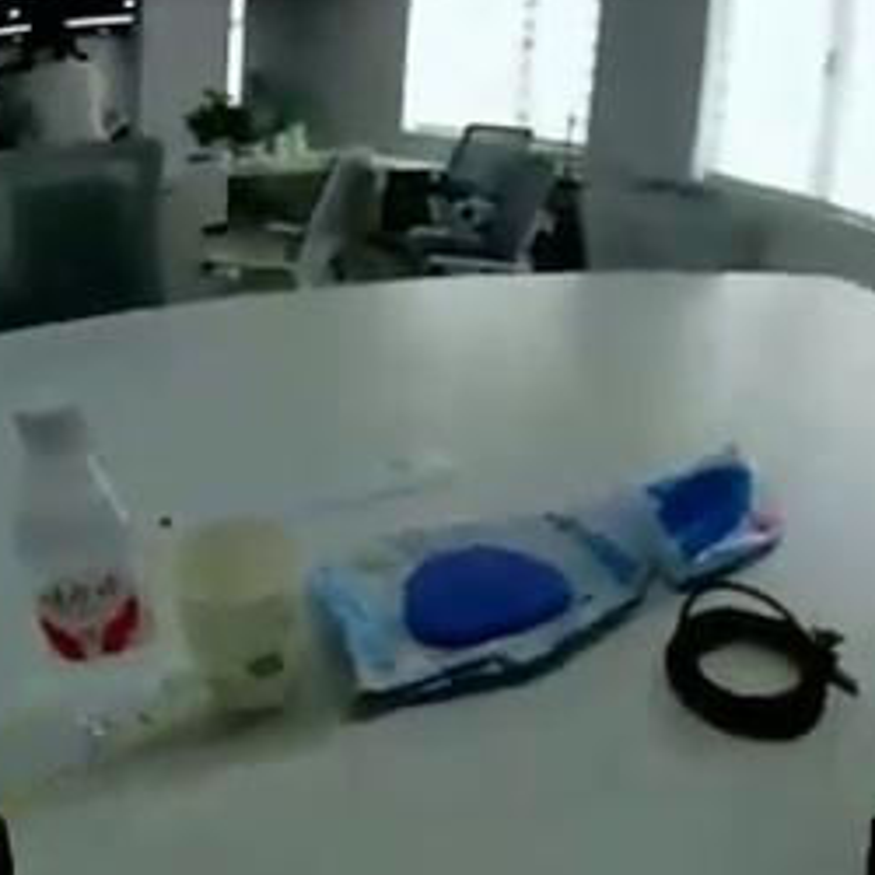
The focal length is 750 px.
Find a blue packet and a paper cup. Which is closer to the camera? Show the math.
Blue packet: at (698, 512), depth ≈ 50.5 cm
Paper cup: at (239, 610), depth ≈ 32.2 cm
Comparison: 32.2 < 50.5
Closer: paper cup
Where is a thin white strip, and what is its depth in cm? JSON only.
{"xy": [369, 498], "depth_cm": 53.2}
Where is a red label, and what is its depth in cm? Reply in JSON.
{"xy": [82, 600], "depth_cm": 28.5}
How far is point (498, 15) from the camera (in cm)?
343.7
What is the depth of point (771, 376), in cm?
78.5
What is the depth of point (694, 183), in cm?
271.4
